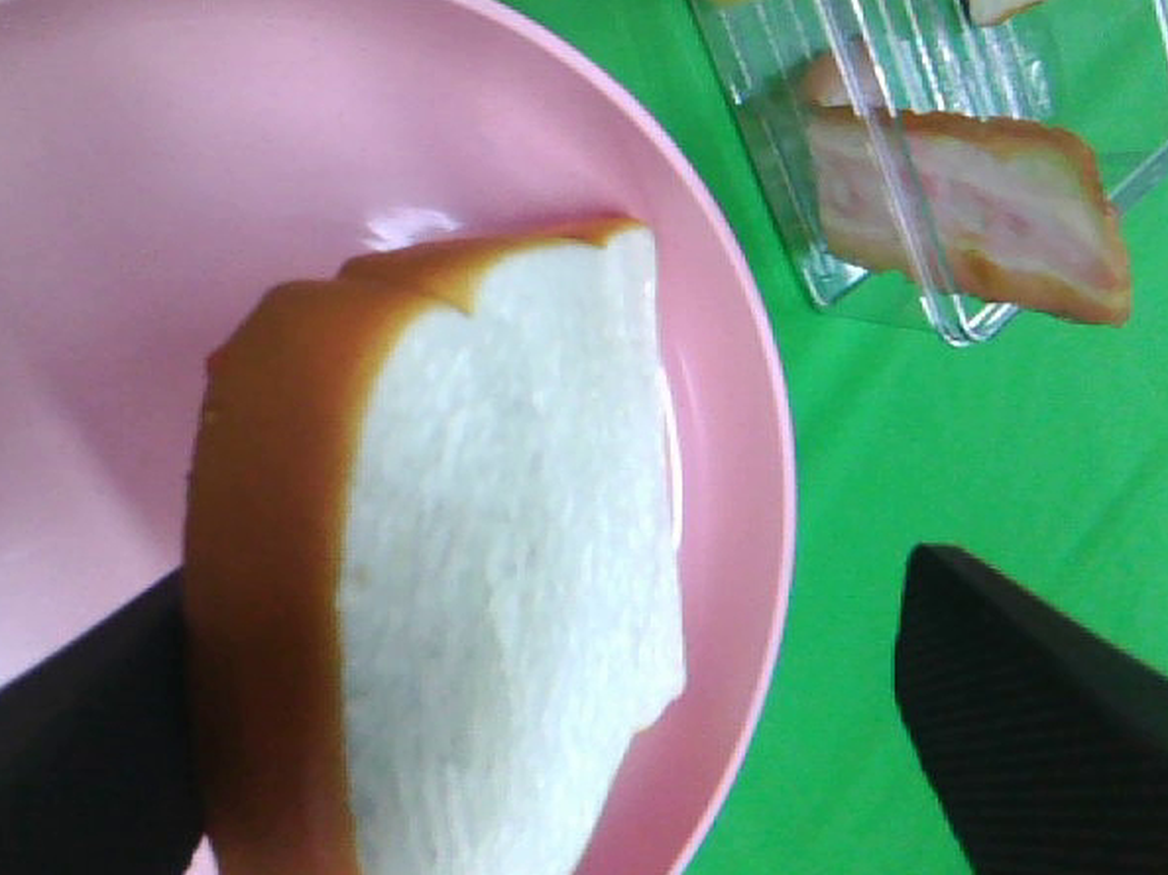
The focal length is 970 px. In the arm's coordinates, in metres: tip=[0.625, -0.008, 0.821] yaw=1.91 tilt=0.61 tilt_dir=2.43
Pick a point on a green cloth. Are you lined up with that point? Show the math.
Green cloth: at (1041, 447)
Spot straight below the gripper: (339, 493)
Error right in the picture ≈ 0.250 m
Error up in the picture ≈ -0.010 m (measured parallel to the ground, though from here the point appears above the landing spot)
Picture right, in the arm's axes = (cos(yaw), sin(yaw)) = (cos(1.91), sin(1.91)) = (-0.333, 0.943)
Picture up, in the arm's axes = (-sin(yaw), cos(yaw)) = (-0.943, -0.333)
Move = error right · picture right + error up · picture up = 0.250 · (-0.333, 0.943) + (-0.010) · (-0.943, -0.333) = (-0.074, 0.239) m
Target = tip + move = (0.625, -0.008) + (-0.074, 0.239) = (0.551, 0.231) m
Distance to move = √((-0.074)² + 0.239²) = 0.250 m
Lined up (within 0.02 m)? 0.250 ≥ 0.02, so no
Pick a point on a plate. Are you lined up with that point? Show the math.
Plate: at (189, 122)
Spot straight below the gripper: (339, 493)
Error right in the picture ≈ -0.028 m
Error up in the picture ≈ 0.068 m
Picture right, in the arm's axes = (cos(yaw), sin(yaw)) = (cos(1.91), sin(1.91)) = (-0.333, 0.943)
Picture up, in the arm's axes = (-sin(yaw), cos(yaw)) = (-0.943, -0.333)
Move = error right · picture right + error up · picture up = -0.028 · (-0.333, 0.943) + 0.068 · (-0.943, -0.333) = (-0.055, -0.049) m
Target = tip + move = (0.625, -0.008) + (-0.055, -0.049) = (0.570, -0.057) m
Distance to move = √((-0.055)² + (-0.049)²) = 0.074 m
Lined up (within 0.02 m)? 0.074 ≥ 0.02, so no
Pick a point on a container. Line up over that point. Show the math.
Container: at (1098, 61)
Spot straight below the gripper: (339, 493)
Error right in the picture ≈ 0.247 m
Error up in the picture ≈ 0.117 m
Picture right, in the arm's axes = (cos(yaw), sin(yaw)) = (cos(1.91), sin(1.91)) = (-0.333, 0.943)
Picture up, in the arm's axes = (-sin(yaw), cos(yaw)) = (-0.943, -0.333)
Move = error right · picture right + error up · picture up = 0.247 · (-0.333, 0.943) + 0.117 · (-0.943, -0.333) = (-0.193, 0.194) m
Target = tip + move = (0.625, -0.008) + (-0.193, 0.194) = (0.432, 0.186) m
Distance to move = √((-0.193)² + 0.194²) = 0.274 m
Lined up already (within 0.02 m)? 0.274 ≥ 0.02, so no
